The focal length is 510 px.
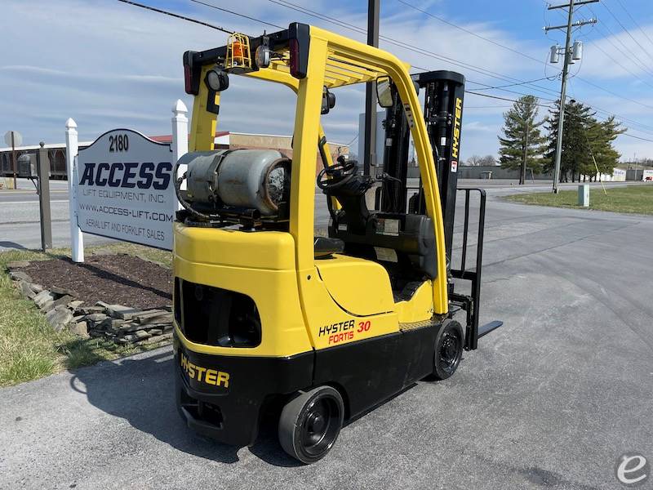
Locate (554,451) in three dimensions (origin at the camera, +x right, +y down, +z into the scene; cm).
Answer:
(151, 136, 335)

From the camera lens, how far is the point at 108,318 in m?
5.45

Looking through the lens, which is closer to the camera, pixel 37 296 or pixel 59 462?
pixel 59 462

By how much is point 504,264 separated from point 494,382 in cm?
643

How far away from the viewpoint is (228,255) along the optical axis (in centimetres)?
291

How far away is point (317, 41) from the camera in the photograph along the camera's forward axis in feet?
9.35

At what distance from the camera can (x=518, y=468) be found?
3.15 metres

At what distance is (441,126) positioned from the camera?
4.44 meters

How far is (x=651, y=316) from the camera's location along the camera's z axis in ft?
22.5

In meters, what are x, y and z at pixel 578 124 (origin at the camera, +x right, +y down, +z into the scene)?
(36.35, -17.38, 73.12)

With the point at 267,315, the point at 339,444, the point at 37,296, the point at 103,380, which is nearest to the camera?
the point at 267,315

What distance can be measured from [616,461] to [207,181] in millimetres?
3163

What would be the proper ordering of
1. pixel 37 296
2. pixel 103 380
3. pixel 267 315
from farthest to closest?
1. pixel 37 296
2. pixel 103 380
3. pixel 267 315

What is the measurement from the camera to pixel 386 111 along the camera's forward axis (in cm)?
468

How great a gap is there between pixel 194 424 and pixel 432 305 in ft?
6.89

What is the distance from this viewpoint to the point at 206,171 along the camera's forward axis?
323 cm

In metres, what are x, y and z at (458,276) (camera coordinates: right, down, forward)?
(1.36, 0.32, 5.21)

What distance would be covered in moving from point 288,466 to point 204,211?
172cm

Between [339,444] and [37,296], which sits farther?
[37,296]

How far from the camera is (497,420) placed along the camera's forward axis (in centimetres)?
376

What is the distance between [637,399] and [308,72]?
375cm

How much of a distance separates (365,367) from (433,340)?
935mm

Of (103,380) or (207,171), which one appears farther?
(103,380)
